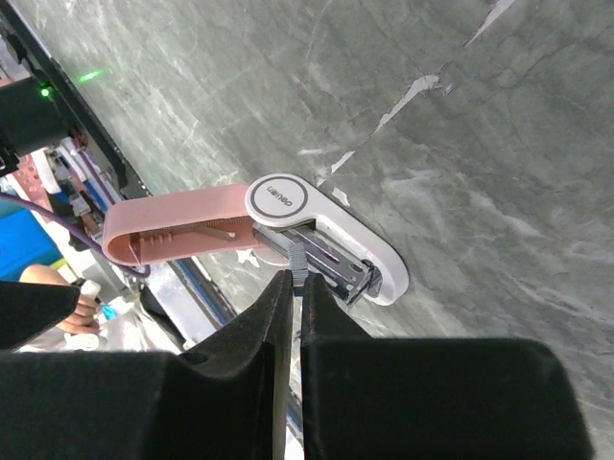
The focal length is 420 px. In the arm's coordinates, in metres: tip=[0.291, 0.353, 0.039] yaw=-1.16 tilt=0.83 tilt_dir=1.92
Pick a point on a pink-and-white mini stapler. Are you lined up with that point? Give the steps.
Pink-and-white mini stapler: at (274, 213)
Where the gripper would land if lowered vertically: (332, 257)
Offset right in the picture ≈ -0.023 m
Offset up in the picture ≈ 0.012 m
Picture right, in the arm's axes = (cos(yaw), sin(yaw)) = (cos(-1.16), sin(-1.16)) = (0.399, -0.917)
Picture up, in the arm's axes = (-sin(yaw), cos(yaw)) = (0.917, 0.399)
Move = offset right * picture right + offset up * picture up = -0.023 * (0.399, -0.917) + 0.012 * (0.917, 0.399) = (0.002, 0.026) m
Goal = tip + move = (0.291, 0.353) + (0.002, 0.026) = (0.293, 0.379) m
Distance to move = sqrt(0.002^2 + 0.026^2) = 0.026 m
Lined up (within 0.02 m)? 0.026 >= 0.02, so no
